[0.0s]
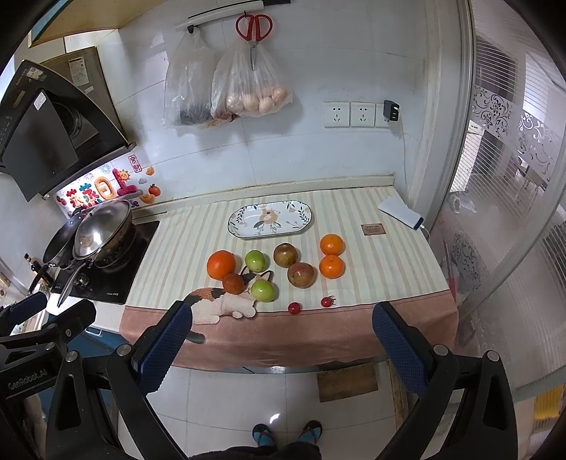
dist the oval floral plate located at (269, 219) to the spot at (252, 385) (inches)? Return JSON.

{"estimate_in": 37.2}

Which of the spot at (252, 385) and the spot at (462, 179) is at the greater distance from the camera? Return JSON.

{"estimate": "spot at (252, 385)"}

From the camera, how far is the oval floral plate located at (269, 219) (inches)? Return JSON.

{"estimate_in": 29.1}

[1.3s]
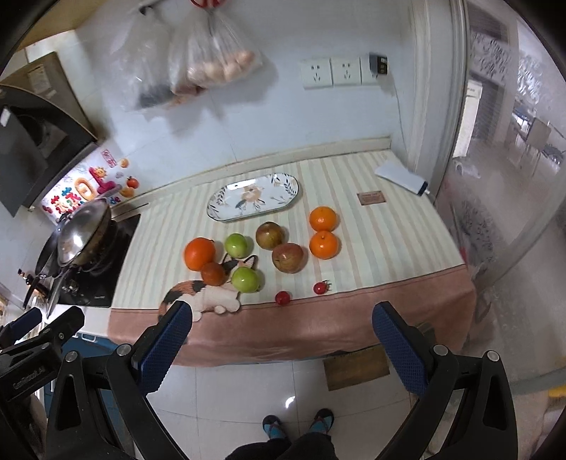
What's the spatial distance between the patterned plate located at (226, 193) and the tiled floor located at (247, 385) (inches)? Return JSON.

{"estimate_in": 39.3}

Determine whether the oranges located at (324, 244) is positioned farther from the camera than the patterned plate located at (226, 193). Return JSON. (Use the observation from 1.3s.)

{"estimate": false}

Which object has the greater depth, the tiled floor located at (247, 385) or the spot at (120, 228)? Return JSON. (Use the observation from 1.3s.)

{"estimate": "tiled floor located at (247, 385)"}

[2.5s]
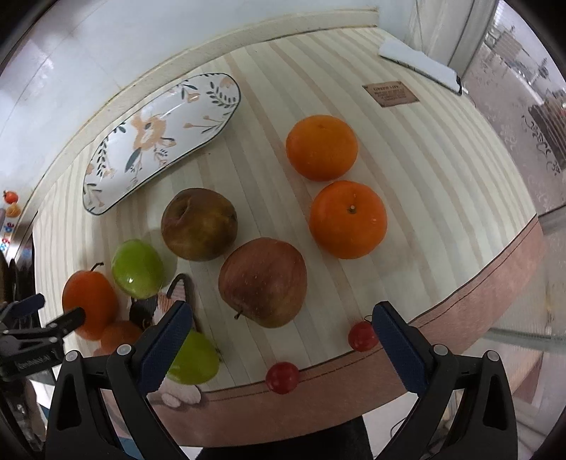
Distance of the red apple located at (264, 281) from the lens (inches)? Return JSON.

{"estimate_in": 5.6}

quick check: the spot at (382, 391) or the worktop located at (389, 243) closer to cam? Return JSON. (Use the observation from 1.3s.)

{"estimate": "worktop located at (389, 243)"}

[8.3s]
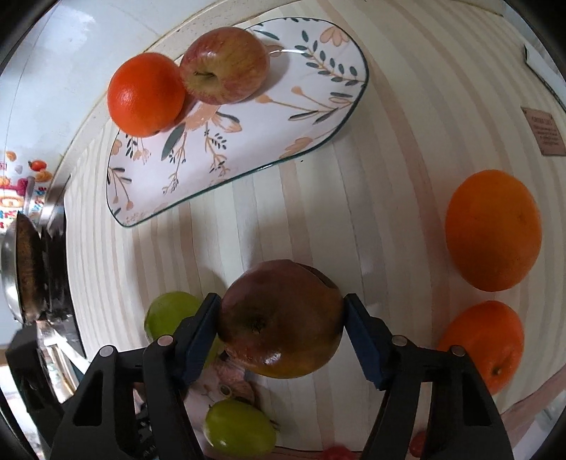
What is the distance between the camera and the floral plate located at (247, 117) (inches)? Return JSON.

{"estimate_in": 5.8}

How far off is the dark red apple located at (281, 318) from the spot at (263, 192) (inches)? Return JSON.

{"estimate_in": 3.6}

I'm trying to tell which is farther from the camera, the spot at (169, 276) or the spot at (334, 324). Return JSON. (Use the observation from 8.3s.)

{"estimate": "spot at (169, 276)"}

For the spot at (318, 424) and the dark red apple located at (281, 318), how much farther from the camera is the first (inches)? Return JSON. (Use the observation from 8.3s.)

{"estimate_in": 1.7}

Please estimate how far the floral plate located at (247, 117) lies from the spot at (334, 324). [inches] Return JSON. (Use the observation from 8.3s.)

{"estimate_in": 6.0}

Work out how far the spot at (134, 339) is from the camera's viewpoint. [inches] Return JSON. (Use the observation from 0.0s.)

{"estimate_in": 19.9}

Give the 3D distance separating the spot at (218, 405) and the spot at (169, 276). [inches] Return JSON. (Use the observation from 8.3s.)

{"estimate_in": 4.8}

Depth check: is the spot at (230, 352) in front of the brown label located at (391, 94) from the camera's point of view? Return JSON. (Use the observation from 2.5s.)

{"estimate": true}

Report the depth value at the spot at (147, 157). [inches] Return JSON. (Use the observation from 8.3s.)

{"estimate_in": 7.5}

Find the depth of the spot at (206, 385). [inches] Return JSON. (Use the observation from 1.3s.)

{"estimate_in": 40.3}

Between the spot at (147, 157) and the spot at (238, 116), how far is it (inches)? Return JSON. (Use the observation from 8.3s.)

{"estimate_in": 4.6}

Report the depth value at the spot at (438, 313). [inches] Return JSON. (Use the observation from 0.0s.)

{"estimate_in": 17.1}

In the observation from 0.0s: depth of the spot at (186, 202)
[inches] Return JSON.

{"estimate_in": 33.9}

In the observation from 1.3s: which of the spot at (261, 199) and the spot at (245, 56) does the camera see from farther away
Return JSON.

{"estimate": "spot at (261, 199)"}

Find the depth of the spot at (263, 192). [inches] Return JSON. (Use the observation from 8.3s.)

{"estimate_in": 5.9}

